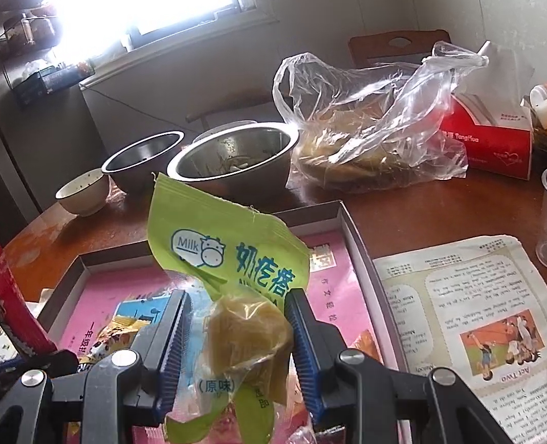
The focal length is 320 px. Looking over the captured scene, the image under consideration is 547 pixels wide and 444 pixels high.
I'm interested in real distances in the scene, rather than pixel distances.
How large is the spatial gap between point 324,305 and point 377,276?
51 mm

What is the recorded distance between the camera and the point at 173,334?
8.9 cm

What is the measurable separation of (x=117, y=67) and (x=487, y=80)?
52.78 inches

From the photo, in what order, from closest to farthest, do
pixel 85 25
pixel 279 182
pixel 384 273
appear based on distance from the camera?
pixel 384 273, pixel 279 182, pixel 85 25

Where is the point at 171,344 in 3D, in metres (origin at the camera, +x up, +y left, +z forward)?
(-0.037, 0.030, 0.085)

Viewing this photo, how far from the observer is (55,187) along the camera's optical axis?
36.56 inches

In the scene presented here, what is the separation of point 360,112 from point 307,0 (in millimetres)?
1057

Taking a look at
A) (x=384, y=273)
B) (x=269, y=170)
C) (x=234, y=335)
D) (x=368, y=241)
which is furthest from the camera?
(x=269, y=170)

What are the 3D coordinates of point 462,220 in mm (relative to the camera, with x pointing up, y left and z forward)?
(1, -197, 283)

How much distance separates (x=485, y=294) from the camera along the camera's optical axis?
203 mm

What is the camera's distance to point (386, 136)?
268mm

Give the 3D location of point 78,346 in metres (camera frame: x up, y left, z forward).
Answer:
(-0.119, 0.179, 0.236)

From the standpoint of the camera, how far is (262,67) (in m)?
1.188

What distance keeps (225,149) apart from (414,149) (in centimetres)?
26.8

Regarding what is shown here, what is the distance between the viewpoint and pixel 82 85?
1.126 meters

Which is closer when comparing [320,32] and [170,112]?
[320,32]

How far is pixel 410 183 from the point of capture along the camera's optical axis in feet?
1.169

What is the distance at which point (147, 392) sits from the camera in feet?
0.219

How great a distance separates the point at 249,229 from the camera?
0.358ft

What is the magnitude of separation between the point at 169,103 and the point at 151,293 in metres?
1.166

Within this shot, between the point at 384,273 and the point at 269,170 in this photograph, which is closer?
the point at 384,273

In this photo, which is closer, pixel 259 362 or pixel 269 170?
pixel 259 362

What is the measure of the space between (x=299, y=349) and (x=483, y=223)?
0.277 meters
